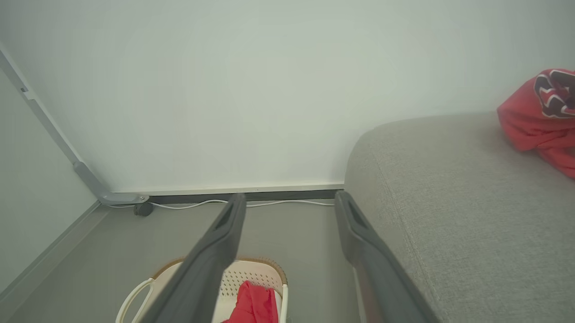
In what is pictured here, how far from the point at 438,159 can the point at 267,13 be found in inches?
18.78

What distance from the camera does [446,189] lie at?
27.1cm

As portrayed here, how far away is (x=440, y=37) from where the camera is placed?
489 mm

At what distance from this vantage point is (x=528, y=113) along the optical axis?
0.254 meters

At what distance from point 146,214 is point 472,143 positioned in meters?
1.029

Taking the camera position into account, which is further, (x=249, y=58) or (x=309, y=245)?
(x=309, y=245)

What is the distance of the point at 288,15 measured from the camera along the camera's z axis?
1.631 feet

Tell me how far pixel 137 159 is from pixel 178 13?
52.7 centimetres

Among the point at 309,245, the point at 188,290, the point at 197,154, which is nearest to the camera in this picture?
the point at 188,290

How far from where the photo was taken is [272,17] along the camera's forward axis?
1.651 ft

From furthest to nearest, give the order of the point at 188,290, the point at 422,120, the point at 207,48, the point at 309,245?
the point at 309,245 → the point at 207,48 → the point at 422,120 → the point at 188,290

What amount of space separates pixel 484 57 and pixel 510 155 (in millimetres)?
377

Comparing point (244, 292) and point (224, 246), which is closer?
point (224, 246)

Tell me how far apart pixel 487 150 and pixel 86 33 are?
3.024ft

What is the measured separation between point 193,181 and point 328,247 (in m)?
0.554

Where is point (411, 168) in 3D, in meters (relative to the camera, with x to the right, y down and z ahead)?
(0.186, -0.015, 0.326)

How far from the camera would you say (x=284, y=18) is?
0.502 metres

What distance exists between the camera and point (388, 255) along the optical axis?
73mm

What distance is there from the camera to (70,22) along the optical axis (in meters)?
0.541

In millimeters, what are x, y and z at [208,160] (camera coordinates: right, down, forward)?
(-274, -65, 779)

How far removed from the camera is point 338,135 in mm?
670

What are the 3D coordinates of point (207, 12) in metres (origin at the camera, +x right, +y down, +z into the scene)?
(-0.185, -0.392, 0.508)
